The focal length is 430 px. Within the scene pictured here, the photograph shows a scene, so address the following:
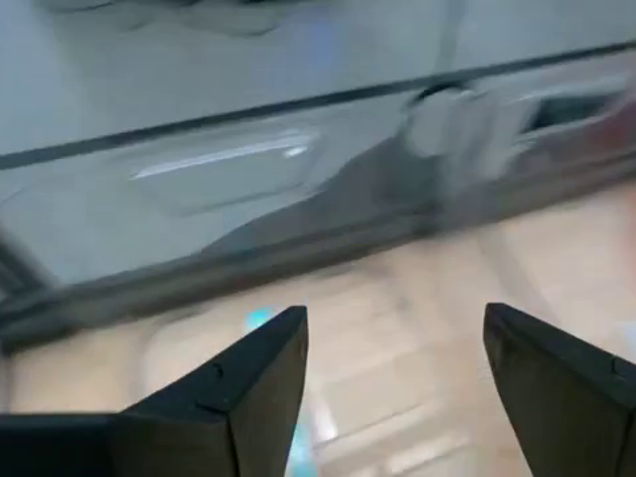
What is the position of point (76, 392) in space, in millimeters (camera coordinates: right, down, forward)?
(-116, 74, 215)

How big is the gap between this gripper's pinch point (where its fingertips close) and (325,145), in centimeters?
11.2

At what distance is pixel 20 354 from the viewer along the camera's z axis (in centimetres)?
22.6

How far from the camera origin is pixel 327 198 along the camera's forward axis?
0.236m

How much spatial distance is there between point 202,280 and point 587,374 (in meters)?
0.192

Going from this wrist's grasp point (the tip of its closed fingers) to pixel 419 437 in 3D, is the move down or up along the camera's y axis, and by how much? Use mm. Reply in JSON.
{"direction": "down", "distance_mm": 74}

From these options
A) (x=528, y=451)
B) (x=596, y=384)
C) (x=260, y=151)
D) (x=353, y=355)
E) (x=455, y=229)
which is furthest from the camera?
(x=455, y=229)

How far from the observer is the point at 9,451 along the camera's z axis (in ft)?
0.125

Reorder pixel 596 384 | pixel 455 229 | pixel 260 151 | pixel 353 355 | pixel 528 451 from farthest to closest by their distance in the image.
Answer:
pixel 455 229 → pixel 353 355 → pixel 260 151 → pixel 528 451 → pixel 596 384

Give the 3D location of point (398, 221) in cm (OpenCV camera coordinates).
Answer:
(4.8, -1.0, 25.1)

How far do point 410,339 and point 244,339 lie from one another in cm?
15.5

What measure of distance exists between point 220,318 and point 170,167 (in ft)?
0.297

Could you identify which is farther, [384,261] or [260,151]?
[384,261]

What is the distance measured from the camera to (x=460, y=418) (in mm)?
201

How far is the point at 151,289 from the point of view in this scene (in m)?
0.226

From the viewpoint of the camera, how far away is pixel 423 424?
20.0 centimetres

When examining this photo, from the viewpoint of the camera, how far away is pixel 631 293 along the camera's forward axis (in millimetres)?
237

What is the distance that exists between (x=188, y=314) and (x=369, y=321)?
0.096m

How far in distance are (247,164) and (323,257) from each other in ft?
0.245

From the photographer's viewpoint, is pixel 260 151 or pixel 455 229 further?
pixel 455 229

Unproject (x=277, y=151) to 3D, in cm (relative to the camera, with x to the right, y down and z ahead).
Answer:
(-1.7, -3.8, 18.9)

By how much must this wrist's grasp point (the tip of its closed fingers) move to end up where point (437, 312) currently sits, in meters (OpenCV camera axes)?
(0.047, 0.020, 0.124)

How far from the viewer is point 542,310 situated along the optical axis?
0.761 feet

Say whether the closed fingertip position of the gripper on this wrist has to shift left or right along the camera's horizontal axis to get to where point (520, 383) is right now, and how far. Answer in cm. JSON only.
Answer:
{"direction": "right", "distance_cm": 2.2}

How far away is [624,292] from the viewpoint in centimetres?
23.7

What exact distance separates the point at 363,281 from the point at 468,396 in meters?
0.082
